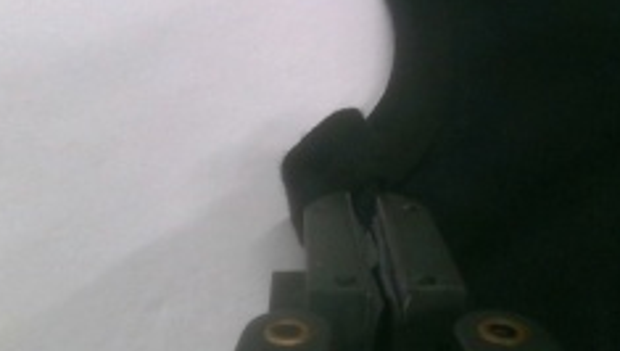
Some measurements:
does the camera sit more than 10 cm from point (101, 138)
Yep.
